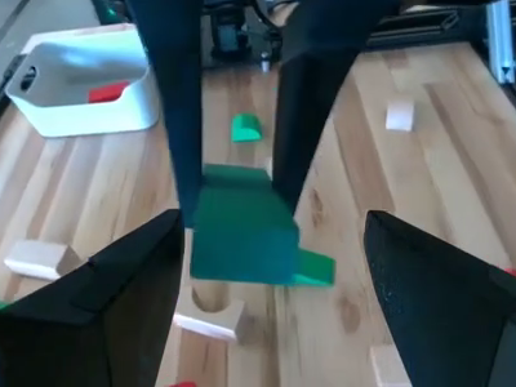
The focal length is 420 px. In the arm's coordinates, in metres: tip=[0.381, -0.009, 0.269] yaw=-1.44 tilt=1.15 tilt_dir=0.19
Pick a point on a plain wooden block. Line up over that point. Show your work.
Plain wooden block: at (41, 259)
Going straight down, the gripper lands at: (282, 231)
Offset right in the picture ≈ -0.253 m
Offset up in the picture ≈ 0.165 m (as if seen from straight overhead; perspective puts the point's pixel below the landing spot)
Picture right, in the arm's axes = (cos(yaw), sin(yaw)) = (cos(-1.44), sin(-1.44)) = (0.130, -0.991)
Picture up, in the arm's axes = (-sin(yaw), cos(yaw)) = (0.991, 0.130)
Move = offset right · picture right + offset up · picture up = -0.253 · (0.130, -0.991) + 0.165 · (0.991, 0.130) = (0.131, 0.272) m
Target = tip + move = (0.381, -0.009) + (0.131, 0.272) = (0.512, 0.263) m
Length of the move = √(0.131² + 0.272²) = 0.302 m
Lined up before moving (within 0.02 m)? 0.302 ≥ 0.02, so no
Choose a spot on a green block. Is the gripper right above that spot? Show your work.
Green block: at (316, 265)
Going straight down, the gripper lands at: (282, 231)
Offset right in the picture ≈ 0.021 m
Offset up in the picture ≈ 0.152 m (as if seen from straight overhead; perspective puts the point's pixel below the landing spot)
Picture right, in the arm's axes = (cos(yaw), sin(yaw)) = (cos(-1.44), sin(-1.44)) = (0.130, -0.991)
Picture up, in the arm's axes = (-sin(yaw), cos(yaw)) = (0.991, 0.130)
Move = offset right · picture right + offset up · picture up = 0.021 · (0.130, -0.991) + 0.152 · (0.991, 0.130) = (0.153, -0.001) m
Target = tip + move = (0.381, -0.009) + (0.153, -0.001) = (0.534, -0.010) m
Length of the move = √(0.153² + (-0.001)²) = 0.153 m
Lined up (within 0.02 m)? 0.153 ≥ 0.02, so no
